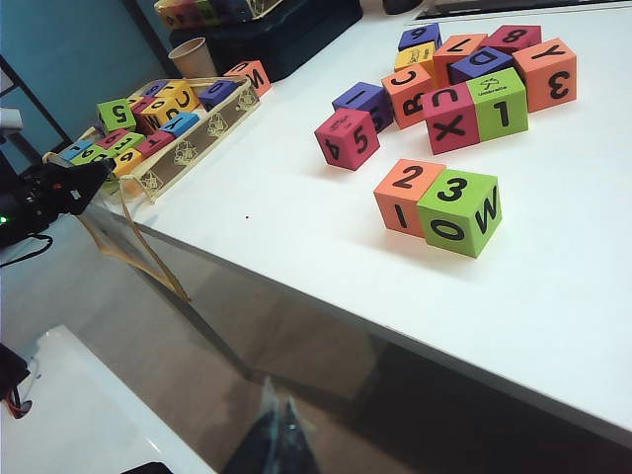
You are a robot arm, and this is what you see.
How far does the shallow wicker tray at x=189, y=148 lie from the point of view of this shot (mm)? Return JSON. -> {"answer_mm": 695}
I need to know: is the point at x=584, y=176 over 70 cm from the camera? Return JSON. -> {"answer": false}
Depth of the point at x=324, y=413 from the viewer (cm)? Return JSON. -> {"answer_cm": 114.3}
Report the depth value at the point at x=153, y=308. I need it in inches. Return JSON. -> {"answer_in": 64.2}
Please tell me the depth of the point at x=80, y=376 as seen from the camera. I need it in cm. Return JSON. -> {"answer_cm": 46.1}
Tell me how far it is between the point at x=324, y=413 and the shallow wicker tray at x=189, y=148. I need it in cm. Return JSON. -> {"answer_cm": 76.6}
